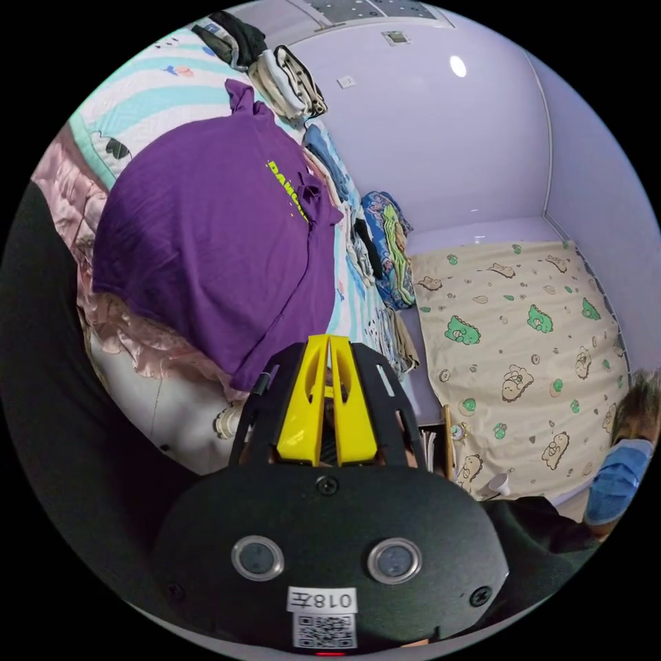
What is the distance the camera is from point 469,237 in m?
1.872

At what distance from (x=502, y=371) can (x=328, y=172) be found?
1793mm

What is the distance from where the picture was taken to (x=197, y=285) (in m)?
0.227

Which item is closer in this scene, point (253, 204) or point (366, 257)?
point (253, 204)

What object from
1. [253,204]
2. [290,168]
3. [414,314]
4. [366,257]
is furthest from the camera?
[414,314]

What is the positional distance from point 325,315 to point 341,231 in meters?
0.617

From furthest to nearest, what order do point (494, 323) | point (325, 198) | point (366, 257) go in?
point (494, 323), point (366, 257), point (325, 198)

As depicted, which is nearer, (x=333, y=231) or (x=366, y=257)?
(x=333, y=231)

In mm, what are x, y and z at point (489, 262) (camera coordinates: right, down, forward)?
(1665, -782, 1574)

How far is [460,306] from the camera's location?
152.8 centimetres

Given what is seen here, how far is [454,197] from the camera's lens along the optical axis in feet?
5.649

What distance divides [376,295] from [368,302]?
33.9cm

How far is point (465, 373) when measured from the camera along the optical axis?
52.18 inches

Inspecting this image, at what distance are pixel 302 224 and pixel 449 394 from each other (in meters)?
1.537

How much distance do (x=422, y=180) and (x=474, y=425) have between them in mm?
2477

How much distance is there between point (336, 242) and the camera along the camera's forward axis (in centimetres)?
81.5

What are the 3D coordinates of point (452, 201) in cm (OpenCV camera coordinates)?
(147.2, -166.5, 177.6)

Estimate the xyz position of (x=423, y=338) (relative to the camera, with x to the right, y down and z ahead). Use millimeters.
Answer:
(792, 20, 1582)

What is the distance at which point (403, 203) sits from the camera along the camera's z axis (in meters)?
1.907

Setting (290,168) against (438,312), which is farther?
(438,312)

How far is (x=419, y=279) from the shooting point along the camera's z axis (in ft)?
6.271

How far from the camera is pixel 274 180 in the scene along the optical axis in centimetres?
39.1

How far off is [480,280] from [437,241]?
0.820 metres
